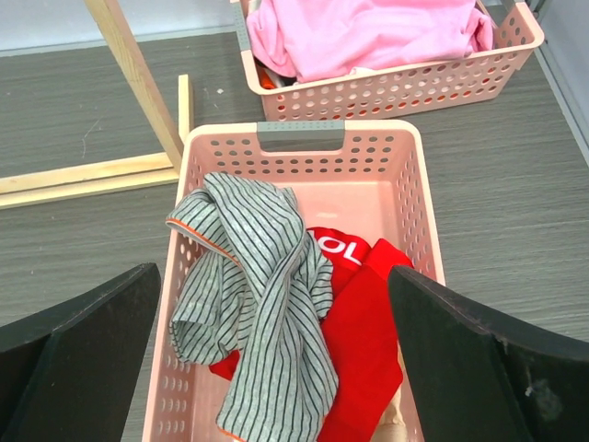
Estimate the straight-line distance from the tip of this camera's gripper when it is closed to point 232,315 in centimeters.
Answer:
17.1

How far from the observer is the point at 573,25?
51.0 centimetres

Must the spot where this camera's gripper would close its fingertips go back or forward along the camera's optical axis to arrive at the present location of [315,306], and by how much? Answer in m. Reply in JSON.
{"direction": "forward", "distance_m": 0.155}

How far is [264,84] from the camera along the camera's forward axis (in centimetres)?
43.6

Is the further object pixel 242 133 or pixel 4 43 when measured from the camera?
pixel 4 43

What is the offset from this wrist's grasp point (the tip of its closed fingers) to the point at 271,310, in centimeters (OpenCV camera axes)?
(-0.6, 4.0, 11.5)

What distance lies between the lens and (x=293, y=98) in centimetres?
39.8

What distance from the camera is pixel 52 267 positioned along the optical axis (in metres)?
0.40

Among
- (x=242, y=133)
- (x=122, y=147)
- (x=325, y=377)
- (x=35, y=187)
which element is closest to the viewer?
(x=325, y=377)

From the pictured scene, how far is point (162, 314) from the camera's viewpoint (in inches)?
11.42

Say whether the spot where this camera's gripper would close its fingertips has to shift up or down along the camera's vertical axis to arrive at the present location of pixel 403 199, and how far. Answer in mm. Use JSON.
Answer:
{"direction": "up", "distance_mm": 41}

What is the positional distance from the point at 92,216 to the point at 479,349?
42.8 cm

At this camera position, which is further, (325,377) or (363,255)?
(363,255)

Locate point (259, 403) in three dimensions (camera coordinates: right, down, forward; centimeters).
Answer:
(-2.3, 12.3, 26.5)

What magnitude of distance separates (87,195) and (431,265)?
1.174ft

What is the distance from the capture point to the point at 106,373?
10.4 centimetres

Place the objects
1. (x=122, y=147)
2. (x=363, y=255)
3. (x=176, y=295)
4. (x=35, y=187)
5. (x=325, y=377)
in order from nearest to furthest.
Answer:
(x=325, y=377), (x=176, y=295), (x=363, y=255), (x=35, y=187), (x=122, y=147)

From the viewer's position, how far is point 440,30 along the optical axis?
39.4cm

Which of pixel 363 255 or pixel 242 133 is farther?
pixel 242 133

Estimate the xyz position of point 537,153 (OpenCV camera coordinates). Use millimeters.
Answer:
(264, -73, 441)

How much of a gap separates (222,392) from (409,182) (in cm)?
25.1

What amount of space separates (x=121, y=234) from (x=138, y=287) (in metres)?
0.32

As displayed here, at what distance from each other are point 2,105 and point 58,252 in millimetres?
246

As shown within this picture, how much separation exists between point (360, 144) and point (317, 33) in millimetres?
137

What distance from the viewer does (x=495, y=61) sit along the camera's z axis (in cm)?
40.9

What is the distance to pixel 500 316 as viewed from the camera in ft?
0.32

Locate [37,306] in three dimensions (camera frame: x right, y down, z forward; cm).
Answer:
(-25.6, 8.5, 38.1)
